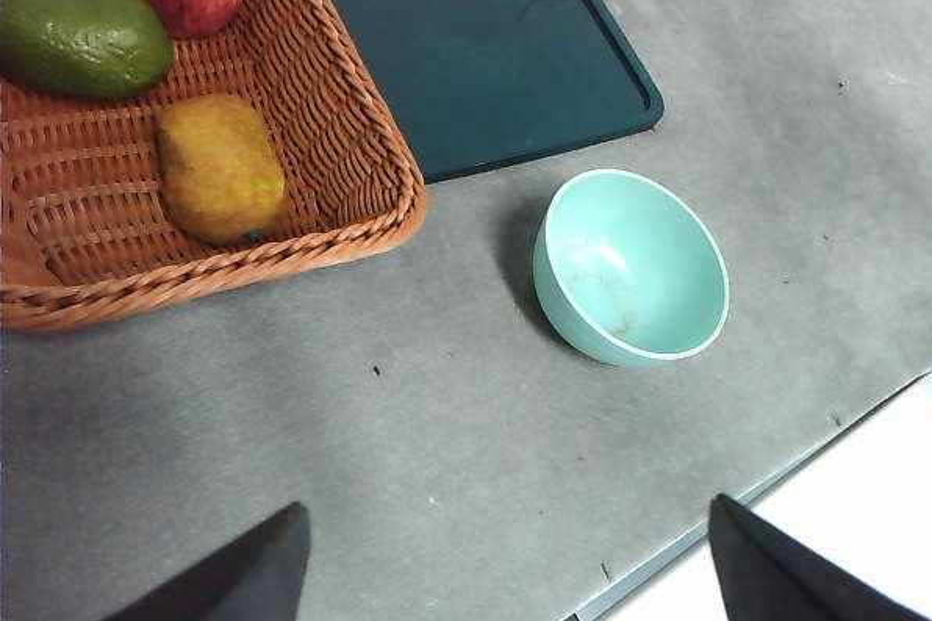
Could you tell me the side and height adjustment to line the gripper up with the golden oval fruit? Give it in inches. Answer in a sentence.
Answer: 5.2 inches to the left and 1.4 inches up should do it.
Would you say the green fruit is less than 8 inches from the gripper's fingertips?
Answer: no
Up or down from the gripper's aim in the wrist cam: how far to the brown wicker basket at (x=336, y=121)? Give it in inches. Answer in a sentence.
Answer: I'd say 2.1 inches up.
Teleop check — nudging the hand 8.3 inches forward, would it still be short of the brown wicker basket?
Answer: yes
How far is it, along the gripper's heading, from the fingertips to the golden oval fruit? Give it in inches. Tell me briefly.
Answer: Around 8.9 inches forward.
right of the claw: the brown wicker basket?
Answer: no
